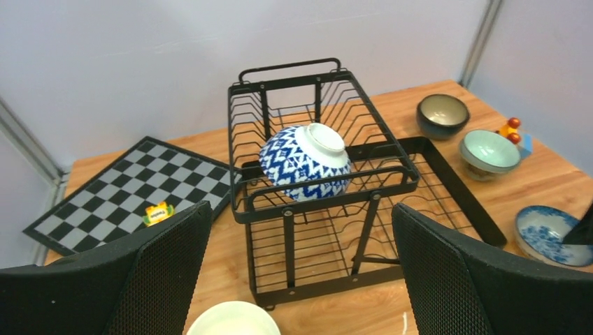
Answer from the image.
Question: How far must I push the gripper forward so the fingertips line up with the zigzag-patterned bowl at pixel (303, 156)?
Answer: Ignoring sideways offset, the zigzag-patterned bowl at pixel (303, 156) is ahead of the fingertips along the gripper's pointing direction by 0.135 m.

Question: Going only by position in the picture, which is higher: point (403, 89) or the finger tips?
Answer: Point (403, 89) is higher in the picture.

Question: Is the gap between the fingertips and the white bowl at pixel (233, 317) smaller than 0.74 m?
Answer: Yes

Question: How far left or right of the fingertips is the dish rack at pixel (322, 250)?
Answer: Measured left/right from the fingertips, the dish rack sits 0.034 m to the right.

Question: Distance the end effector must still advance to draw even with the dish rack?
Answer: The forward distance from the fingertips along the gripper's pointing direction to the dish rack is 0.159 m.

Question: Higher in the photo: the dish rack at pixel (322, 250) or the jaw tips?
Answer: In the photo, the jaw tips appear higher than the dish rack at pixel (322, 250).

